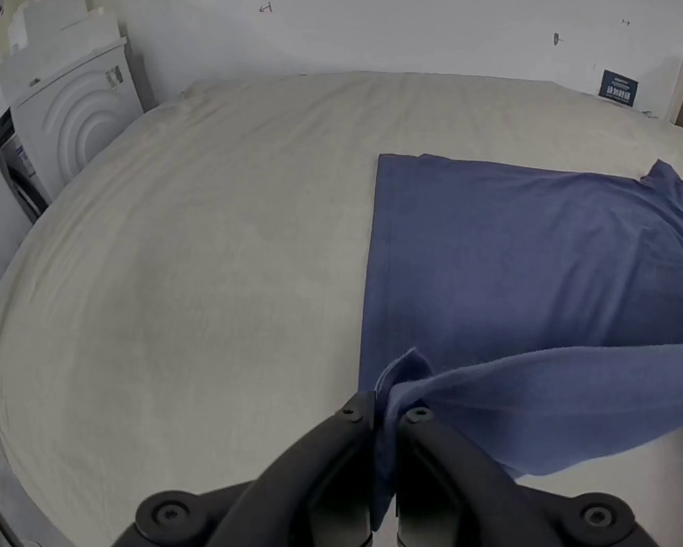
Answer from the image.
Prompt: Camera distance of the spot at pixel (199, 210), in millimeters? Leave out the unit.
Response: 371

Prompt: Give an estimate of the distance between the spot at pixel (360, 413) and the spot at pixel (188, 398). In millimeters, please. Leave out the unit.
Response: 191

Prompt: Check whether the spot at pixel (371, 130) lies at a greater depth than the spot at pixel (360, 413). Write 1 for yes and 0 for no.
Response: 1

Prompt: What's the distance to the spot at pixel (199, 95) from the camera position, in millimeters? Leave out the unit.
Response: 823

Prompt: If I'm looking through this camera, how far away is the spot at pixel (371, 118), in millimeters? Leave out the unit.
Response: 492

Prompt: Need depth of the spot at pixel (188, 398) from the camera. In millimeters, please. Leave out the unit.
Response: 216

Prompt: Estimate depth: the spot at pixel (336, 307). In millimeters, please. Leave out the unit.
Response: 252

